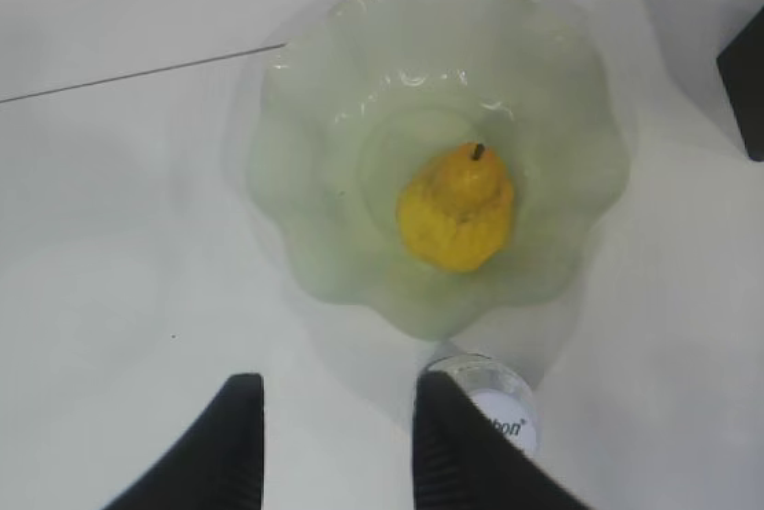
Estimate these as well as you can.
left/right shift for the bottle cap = 6.0 cm to the right
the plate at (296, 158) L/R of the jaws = Left
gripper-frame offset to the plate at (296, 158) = 2.2 cm to the left, then 3.0 cm down, then 31.7 cm forward
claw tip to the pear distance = 26.2 cm
